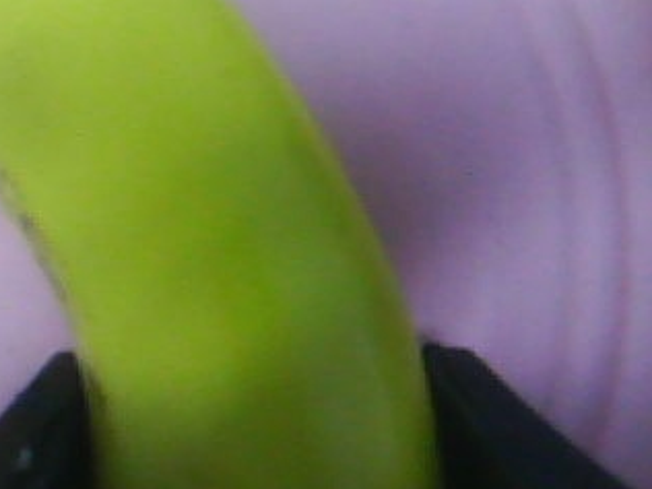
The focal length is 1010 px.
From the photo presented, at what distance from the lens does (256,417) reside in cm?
9.1

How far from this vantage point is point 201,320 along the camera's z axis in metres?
0.09

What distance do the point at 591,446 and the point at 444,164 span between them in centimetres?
4.1

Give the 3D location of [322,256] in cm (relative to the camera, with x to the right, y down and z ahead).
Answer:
(0.0, 0.1, 9.6)

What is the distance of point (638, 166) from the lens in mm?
138

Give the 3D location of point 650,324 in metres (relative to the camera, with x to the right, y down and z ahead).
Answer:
(0.041, 0.010, 0.134)

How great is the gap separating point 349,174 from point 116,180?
0.05 meters

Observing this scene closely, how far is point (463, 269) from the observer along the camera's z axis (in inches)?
5.44

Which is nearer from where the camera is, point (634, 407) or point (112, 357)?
point (112, 357)

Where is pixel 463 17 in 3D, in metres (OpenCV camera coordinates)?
(0.019, -0.032, 0.145)

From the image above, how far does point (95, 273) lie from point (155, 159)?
0.01 m

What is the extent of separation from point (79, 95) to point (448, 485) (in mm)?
53

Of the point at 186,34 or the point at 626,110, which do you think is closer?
the point at 186,34

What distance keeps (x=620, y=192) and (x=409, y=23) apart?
0.122 ft

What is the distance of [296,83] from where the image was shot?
144 mm

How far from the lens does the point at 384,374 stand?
3.80 inches

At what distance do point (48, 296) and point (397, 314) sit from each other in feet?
0.18

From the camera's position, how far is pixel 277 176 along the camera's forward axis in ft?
0.31

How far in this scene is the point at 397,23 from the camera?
14.5 centimetres

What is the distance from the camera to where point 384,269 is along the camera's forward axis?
12.3cm

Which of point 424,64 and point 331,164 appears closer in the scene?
point 331,164
